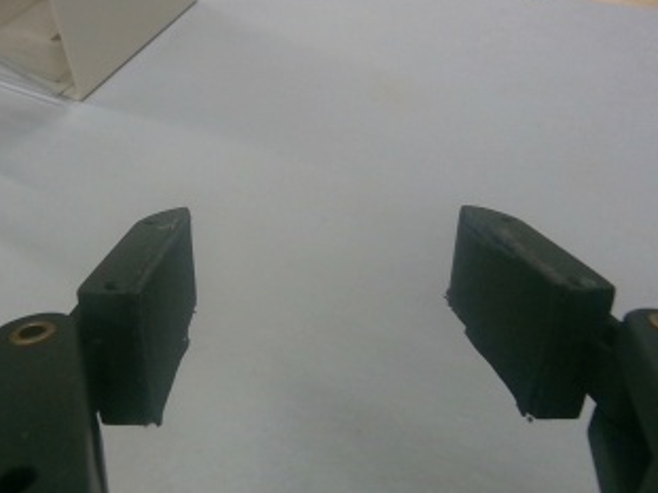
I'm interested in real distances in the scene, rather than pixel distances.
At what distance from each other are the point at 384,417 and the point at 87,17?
26.0 centimetres

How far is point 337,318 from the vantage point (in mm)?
181

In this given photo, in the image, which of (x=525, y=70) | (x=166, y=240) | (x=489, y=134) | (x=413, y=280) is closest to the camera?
(x=166, y=240)

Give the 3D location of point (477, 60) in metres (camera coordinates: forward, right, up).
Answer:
(0.279, 0.087, 0.110)

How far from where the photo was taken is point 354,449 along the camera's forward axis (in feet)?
0.501

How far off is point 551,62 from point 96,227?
266mm

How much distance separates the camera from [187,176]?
22.7 cm

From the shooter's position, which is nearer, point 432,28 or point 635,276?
point 635,276

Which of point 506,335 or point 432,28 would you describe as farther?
point 432,28

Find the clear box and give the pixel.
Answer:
[70, 26]

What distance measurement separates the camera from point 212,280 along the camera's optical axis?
191 mm

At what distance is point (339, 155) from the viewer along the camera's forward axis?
0.768ft

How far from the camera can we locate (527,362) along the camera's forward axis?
8.2cm

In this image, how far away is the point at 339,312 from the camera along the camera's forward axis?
18.2 cm

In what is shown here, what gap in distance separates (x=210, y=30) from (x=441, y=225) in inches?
8.46

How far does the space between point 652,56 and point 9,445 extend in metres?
0.345

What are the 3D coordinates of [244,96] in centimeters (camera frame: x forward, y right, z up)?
(26.5, -5.0, 8.8)

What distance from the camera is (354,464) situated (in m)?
0.150
